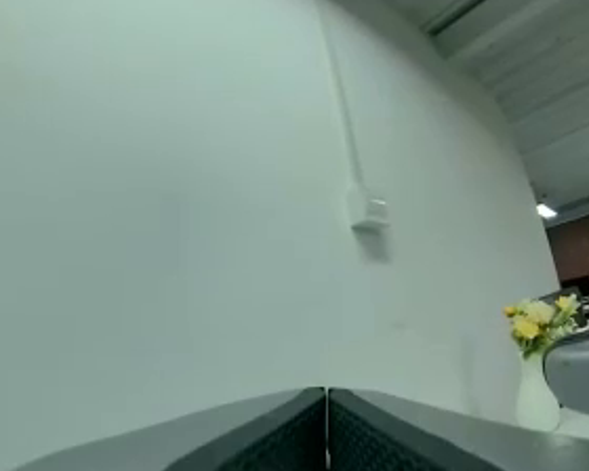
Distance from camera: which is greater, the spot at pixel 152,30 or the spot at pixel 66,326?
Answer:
spot at pixel 152,30
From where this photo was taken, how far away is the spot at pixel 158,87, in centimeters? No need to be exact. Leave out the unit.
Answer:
50
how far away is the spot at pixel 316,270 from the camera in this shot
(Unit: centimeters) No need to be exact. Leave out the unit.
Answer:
58
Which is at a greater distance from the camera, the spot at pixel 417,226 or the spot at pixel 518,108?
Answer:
spot at pixel 518,108
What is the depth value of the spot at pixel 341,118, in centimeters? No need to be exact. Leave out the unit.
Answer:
76
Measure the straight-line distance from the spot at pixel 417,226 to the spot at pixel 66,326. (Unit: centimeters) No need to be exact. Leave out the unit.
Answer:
79
